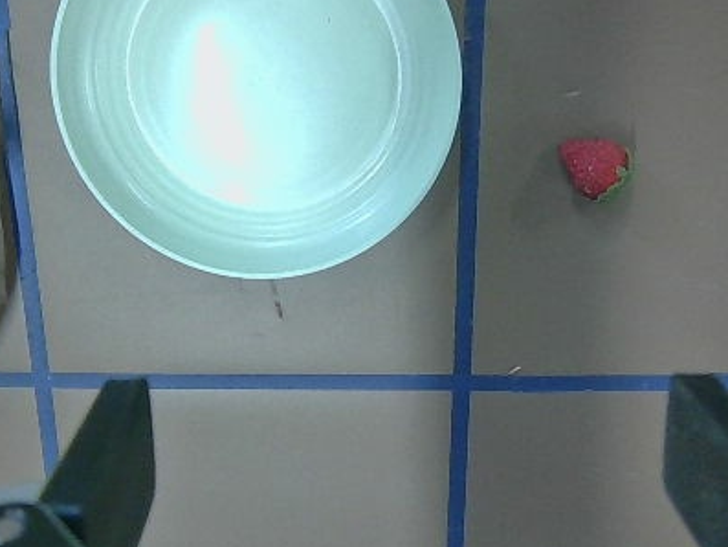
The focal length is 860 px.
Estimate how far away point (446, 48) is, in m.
0.409
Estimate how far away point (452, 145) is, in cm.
44.4
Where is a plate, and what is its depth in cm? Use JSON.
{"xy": [255, 70], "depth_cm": 43.0}
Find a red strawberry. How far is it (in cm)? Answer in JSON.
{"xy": [595, 160], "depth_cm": 42.0}
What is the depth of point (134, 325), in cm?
48.0
